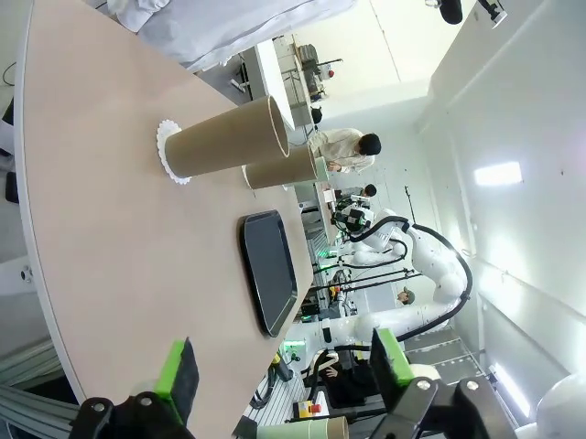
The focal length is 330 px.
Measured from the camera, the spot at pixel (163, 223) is 0.40 metres away.
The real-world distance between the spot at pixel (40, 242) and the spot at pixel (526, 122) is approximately 3.06 metres.
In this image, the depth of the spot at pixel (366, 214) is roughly 1.29 metres.
